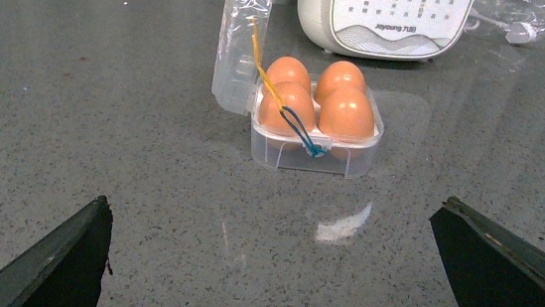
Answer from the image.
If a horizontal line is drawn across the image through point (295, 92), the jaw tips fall below it.
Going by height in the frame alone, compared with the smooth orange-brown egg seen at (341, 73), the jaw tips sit lower.
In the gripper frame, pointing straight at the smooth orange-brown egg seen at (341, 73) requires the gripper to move down.
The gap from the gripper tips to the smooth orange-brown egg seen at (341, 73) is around 25.0 cm.
